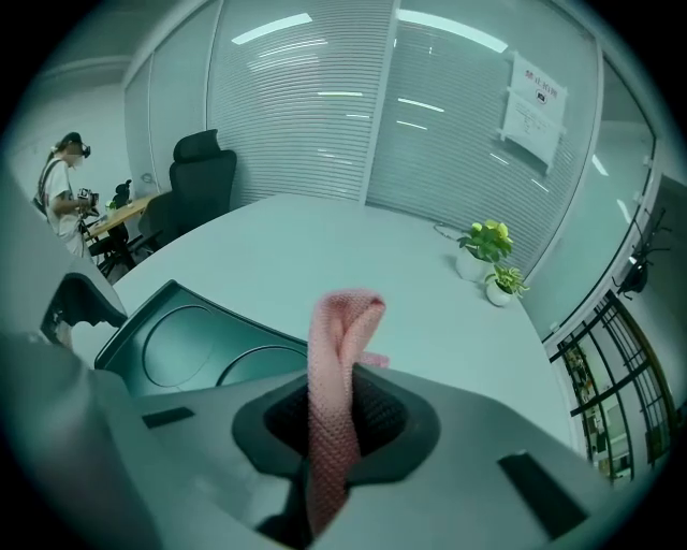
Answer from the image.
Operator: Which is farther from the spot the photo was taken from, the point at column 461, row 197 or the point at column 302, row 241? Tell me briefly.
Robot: It would be the point at column 461, row 197.
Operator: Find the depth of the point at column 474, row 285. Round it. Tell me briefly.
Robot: 33 cm, roughly.
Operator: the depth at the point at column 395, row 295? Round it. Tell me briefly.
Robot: Its depth is about 27 cm.
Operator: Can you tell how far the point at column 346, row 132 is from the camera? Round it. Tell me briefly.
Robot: Close to 55 cm.
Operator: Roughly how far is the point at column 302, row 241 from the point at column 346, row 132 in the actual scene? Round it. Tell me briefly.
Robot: Just about 57 cm.
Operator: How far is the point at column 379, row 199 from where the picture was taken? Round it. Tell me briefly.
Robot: Maybe 71 cm.
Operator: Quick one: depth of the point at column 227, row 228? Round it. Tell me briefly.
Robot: It's about 40 cm away.
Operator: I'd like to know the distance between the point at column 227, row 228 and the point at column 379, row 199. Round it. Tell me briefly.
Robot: ~63 cm
